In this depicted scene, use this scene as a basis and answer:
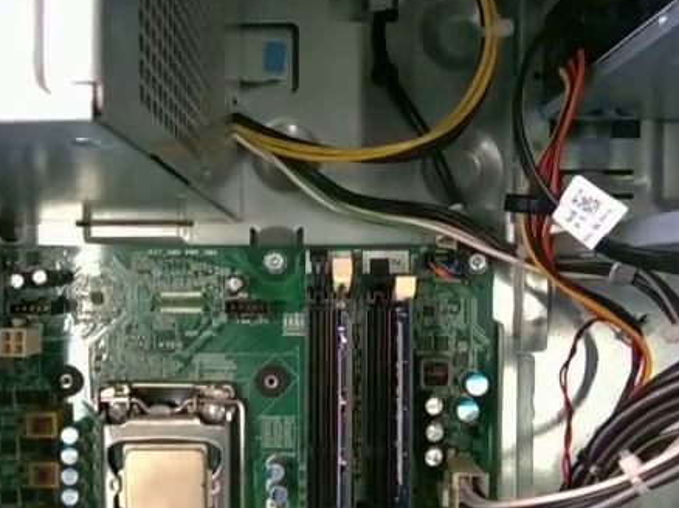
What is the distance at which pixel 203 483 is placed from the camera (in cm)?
21.1

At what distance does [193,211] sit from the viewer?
0.192 meters

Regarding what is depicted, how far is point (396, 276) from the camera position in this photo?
0.206 meters

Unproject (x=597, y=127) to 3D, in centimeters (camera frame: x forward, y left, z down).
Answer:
(23.3, -9.4, -4.6)

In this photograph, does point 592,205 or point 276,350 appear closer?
point 592,205

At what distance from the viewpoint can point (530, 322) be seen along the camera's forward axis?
23.0 cm

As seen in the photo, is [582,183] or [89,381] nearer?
[582,183]

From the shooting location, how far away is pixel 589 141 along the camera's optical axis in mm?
233

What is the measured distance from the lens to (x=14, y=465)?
0.214 metres

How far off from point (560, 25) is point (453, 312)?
98 millimetres

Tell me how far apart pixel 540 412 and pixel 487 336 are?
0.039 m

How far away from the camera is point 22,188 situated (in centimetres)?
14.3

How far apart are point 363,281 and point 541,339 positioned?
0.072 m

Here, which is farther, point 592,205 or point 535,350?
point 535,350

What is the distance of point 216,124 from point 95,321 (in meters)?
0.091

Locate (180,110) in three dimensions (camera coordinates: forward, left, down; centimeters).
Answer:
(13.2, 3.4, -3.0)

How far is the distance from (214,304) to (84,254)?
0.167 feet

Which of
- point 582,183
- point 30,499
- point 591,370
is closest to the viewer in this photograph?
point 582,183

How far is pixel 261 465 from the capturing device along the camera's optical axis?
0.712ft

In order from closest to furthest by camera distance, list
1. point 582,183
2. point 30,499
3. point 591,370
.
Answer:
point 582,183 → point 30,499 → point 591,370

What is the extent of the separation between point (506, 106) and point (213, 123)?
0.388 ft

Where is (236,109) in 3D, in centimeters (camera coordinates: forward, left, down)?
(21.6, 3.6, -5.0)

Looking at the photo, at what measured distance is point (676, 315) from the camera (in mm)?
184
